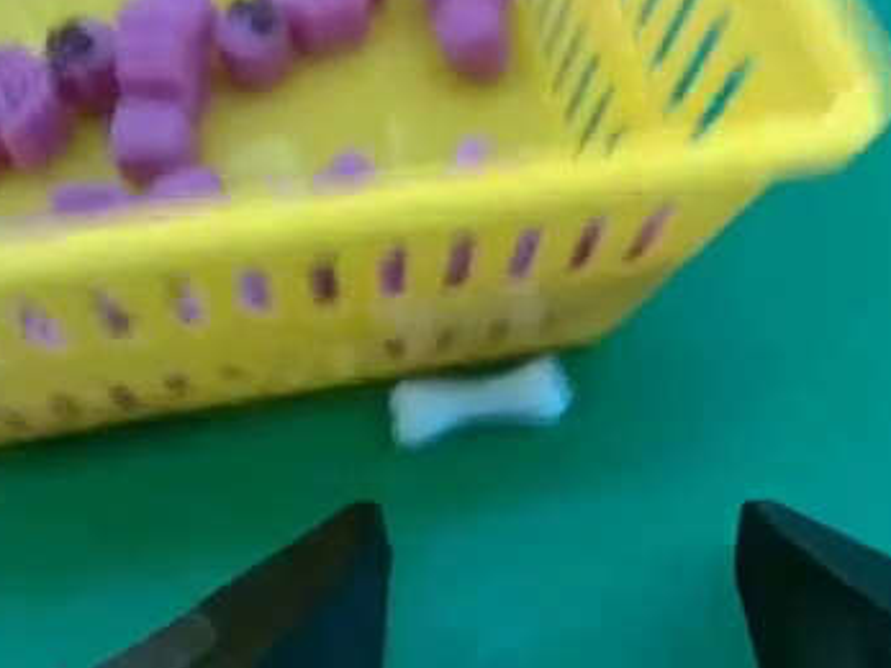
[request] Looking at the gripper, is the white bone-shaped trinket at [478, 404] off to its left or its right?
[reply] Left, as far as I can tell.
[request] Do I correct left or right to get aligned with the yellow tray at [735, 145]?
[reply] Right, that's it.
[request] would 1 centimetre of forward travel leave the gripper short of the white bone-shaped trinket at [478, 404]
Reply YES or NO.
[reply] YES
